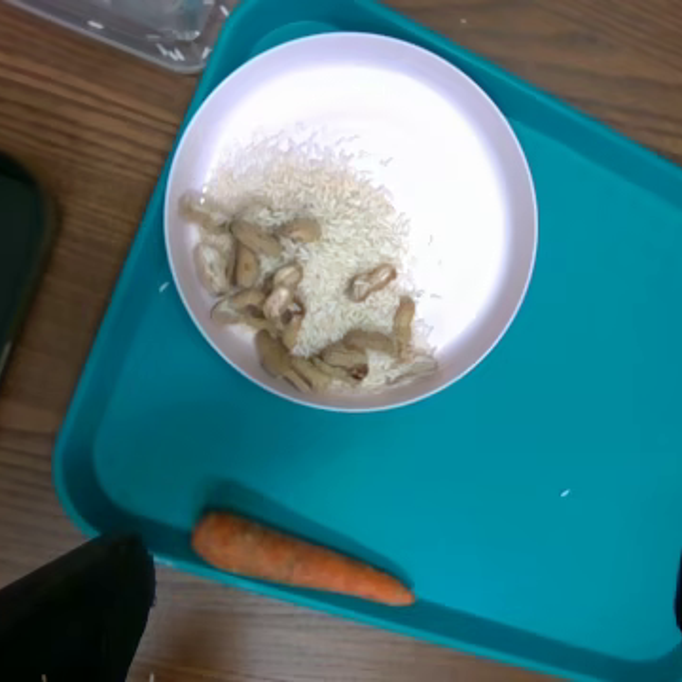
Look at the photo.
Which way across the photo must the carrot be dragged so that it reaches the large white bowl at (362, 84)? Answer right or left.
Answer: Right
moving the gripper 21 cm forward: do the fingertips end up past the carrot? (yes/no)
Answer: Yes
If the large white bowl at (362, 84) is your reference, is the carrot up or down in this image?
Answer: Down
